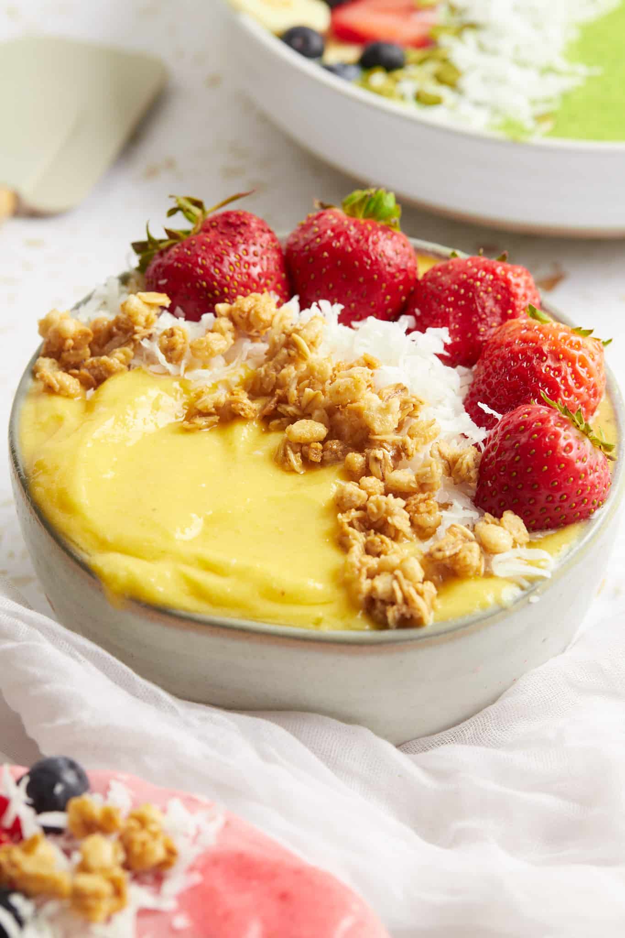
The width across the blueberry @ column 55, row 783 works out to 13 mm.
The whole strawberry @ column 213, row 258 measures 37 mm across.
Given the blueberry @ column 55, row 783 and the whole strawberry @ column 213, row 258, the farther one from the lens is the whole strawberry.
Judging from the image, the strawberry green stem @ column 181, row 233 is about 35 mm long.
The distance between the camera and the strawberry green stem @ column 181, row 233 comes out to 430 mm.
